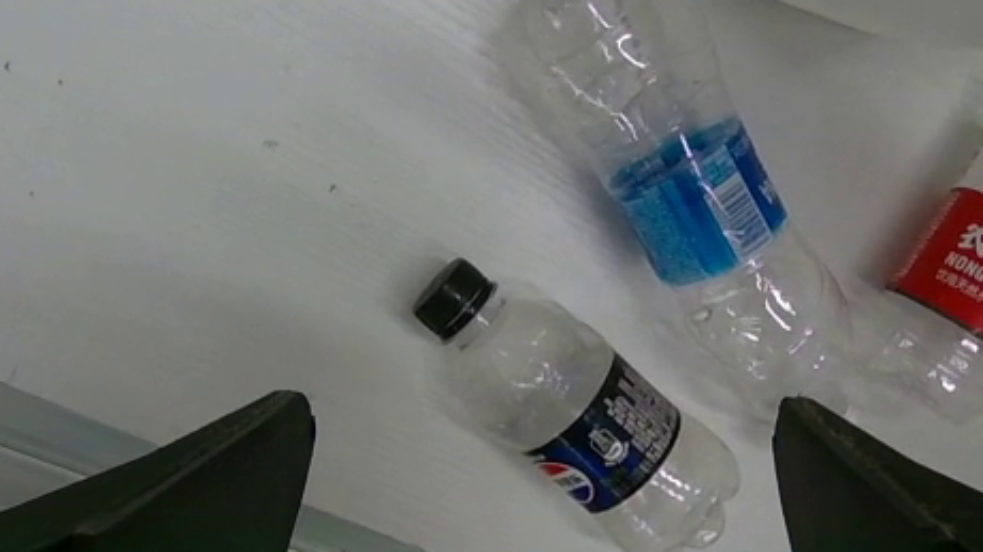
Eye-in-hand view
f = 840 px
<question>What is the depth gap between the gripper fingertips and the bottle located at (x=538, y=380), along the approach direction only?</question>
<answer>106 millimeters.</answer>
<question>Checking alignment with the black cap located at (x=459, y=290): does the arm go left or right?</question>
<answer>Left.</answer>
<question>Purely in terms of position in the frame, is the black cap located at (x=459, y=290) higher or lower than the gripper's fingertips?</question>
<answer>Higher.</answer>
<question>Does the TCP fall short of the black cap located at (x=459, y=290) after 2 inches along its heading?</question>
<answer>Yes.</answer>
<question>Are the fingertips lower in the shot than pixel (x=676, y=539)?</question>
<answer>No.</answer>
